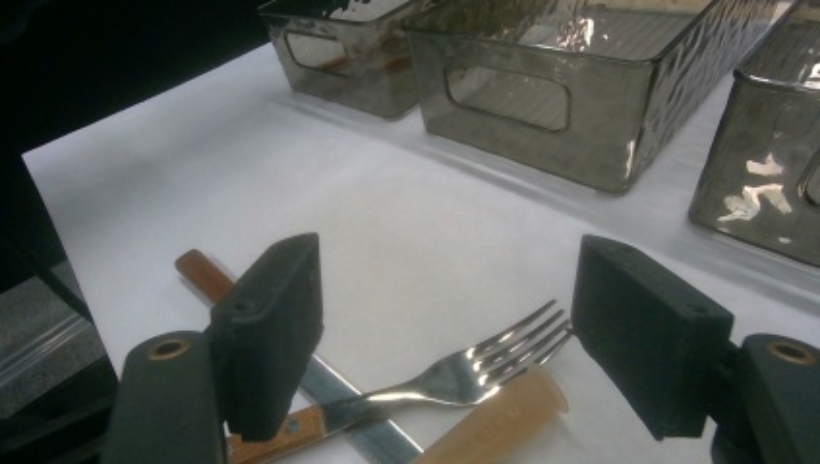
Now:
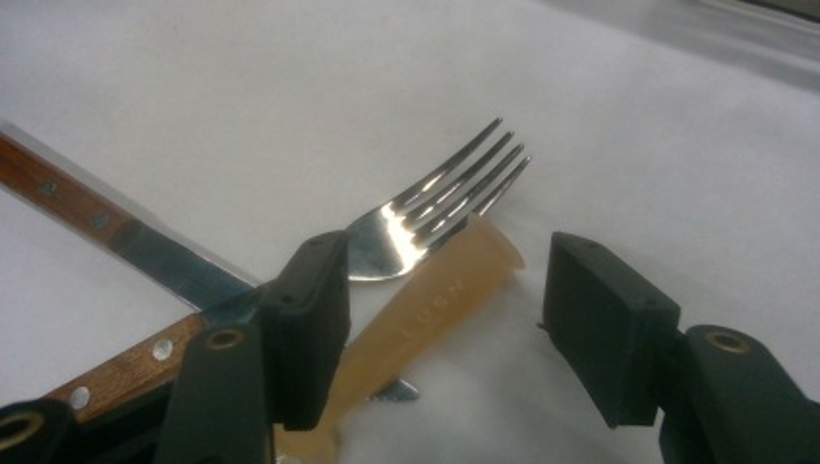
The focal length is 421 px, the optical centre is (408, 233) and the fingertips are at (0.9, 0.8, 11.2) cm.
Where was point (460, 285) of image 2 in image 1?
[518, 412]
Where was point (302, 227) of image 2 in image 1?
[402, 357]
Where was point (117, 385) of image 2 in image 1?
[253, 448]
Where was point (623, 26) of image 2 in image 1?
[653, 247]
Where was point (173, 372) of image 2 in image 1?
[296, 445]
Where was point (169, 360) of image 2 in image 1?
[295, 434]
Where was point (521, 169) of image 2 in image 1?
[569, 335]
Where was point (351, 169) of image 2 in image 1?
[445, 320]
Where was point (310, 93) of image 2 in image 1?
[421, 265]
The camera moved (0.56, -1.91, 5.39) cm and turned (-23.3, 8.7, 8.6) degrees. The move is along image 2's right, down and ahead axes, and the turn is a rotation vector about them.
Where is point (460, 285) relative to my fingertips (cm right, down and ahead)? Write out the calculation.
Match in image 1: (518, 412)
Lens distortion: small
With the camera's turn undone = (518, 412) rotated by (23.3, -8.7, -8.6) degrees = (456, 217)
Parallax in y = 217 - 285 = -68 px
Pixels from centre = 217 - 233 = -16 px
Depth = (focal length * move down - pixels from centre * move ahead) / parallax = (421 * (-1.91) - (-16) * 5.39) / (-68) = (-804.11 - (-86.24)) / (-68) = -717.87 / (-68) = 10.6 cm
Right of the camera = (x - centre x) * depth / focal length = (460 - 408) * 10.6 / 421 = 1.3 cm
Down from the camera = (y - centre y) * depth / focal length = (285 - 233) * 10.6 / 421 = 1.3 cm
From the fingertips = (right, down, depth) - fingertips = (1.3, 1.3, 10.6) - (0.9, 0.8, 11.2) = (0.4, 0.5, -0.6) cm
Would closing now pinch that exact spot? yes
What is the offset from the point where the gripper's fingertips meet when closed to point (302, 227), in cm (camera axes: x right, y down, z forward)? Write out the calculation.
Match in image 1: (402, 357)
Lens distortion: small
With the camera's turn undone = (402, 357) rotated by (23.3, -8.7, -8.6) degrees = (344, 187)
Parallax in x = 344 - 302 = 42 px
Pixels from centre = 344 - 408 = -64 px
Depth = (focal length * move right - pixels from centre * move ahead) / parallax = (421 * 0.56 - (-64) * 5.39) / 42 = (235.76 - (-344.96)) / 42 = 580.72 / 42 = 13.8 cm
Right of the camera = (x - centre x) * depth / focal length = (302 - 408) * 13.8 / 421 = -3.5 cm
Down from the camera = (y - centre y) * depth / focal length = (227 - 233) * 13.8 / 421 = -0.2 cm
From the fingertips = (right, down, depth) - fingertips = (-3.5, -0.2, 13.8) - (0.9, 0.8, 11.2) = (-4.4, -1.0, 2.6) cm
Would closing now pinch that exact spot? no
